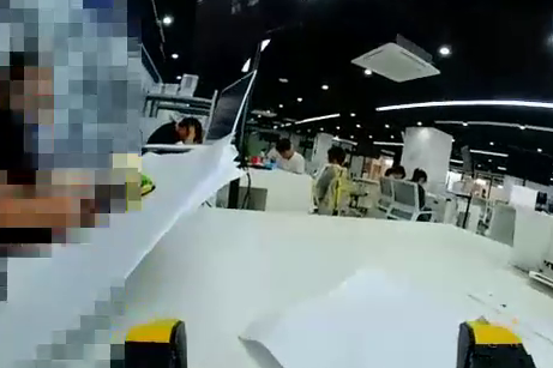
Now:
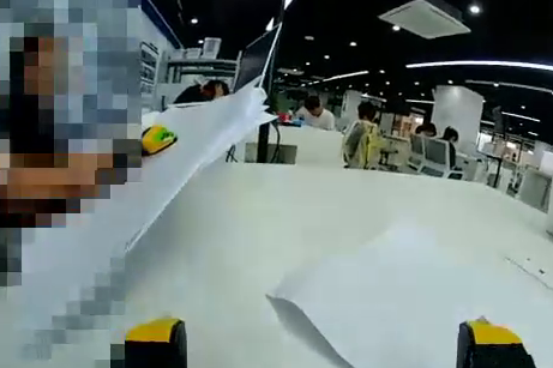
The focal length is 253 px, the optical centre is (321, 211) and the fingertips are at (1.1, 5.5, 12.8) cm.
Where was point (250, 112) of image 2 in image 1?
[223, 165]
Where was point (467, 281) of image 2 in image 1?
[428, 320]
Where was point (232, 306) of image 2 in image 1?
[207, 345]
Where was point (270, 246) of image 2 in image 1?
[241, 291]
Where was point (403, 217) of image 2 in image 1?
[371, 262]
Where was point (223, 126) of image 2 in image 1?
[200, 177]
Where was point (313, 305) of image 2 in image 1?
[285, 347]
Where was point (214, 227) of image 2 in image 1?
[190, 271]
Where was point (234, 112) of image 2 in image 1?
[209, 164]
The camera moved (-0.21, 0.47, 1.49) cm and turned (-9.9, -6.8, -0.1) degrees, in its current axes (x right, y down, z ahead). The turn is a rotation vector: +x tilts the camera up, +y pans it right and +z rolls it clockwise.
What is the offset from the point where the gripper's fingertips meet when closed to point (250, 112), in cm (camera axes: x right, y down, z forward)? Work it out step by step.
In image 1: (223, 165)
Lens distortion: small
With the camera's turn undone = (223, 165) rotated by (9.9, 6.8, 0.1) degrees = (253, 120)
Disparity in y = 120 − 112 = 8 px, too small to triangulate
Depth ≈ 18.3 cm
Right of the camera ≈ -5.6 cm
Down from the camera ≈ -7.9 cm
From the fingertips = (right, down, depth) − fingertips = (-5.6, -7.9, 18.3) − (1.1, 5.5, 12.8) = (-6.7, -13.4, 5.5) cm
Would closing now pinch that exact spot? no
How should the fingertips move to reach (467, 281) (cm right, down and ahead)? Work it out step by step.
In image 1: (428, 320)
Lens distortion: too large to triangulate
Depth ≈ 21.2 cm
Right of the camera ≈ 14.4 cm
Down from the camera ≈ 6.9 cm
From the fingertips = (right, down, depth) − fingertips = (14.4, 6.9, 21.2) − (1.1, 5.5, 12.8) = (13.3, 1.4, 8.4) cm
Would closing now pinch that exact spot? no
